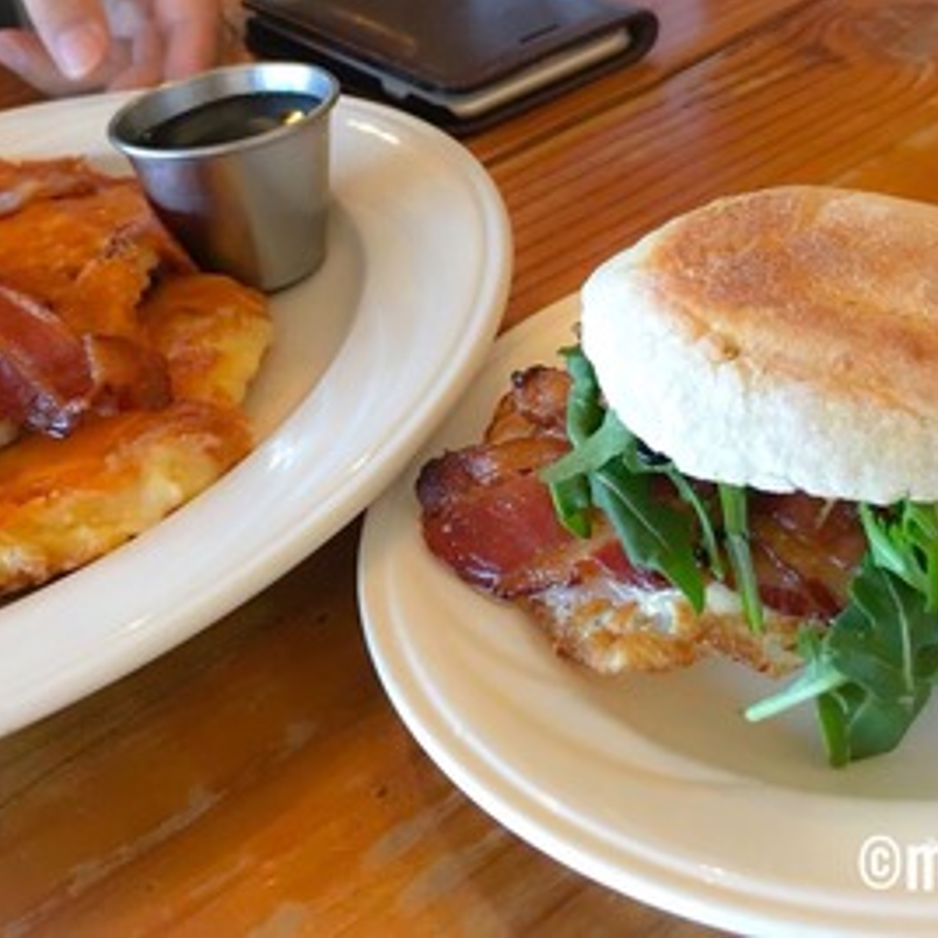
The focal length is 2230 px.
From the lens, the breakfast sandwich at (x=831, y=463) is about 34.7 cm away.
